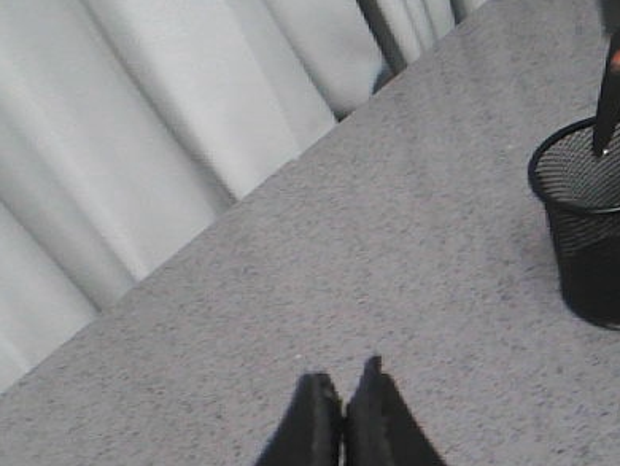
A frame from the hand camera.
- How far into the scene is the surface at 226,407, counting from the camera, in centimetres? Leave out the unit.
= 52.5
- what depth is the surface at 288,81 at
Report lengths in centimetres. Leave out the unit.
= 68.7
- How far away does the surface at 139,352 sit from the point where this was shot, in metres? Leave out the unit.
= 0.596
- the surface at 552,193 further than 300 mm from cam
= Yes
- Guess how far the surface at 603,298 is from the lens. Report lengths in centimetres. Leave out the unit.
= 45.6
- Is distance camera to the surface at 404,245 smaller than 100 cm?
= Yes
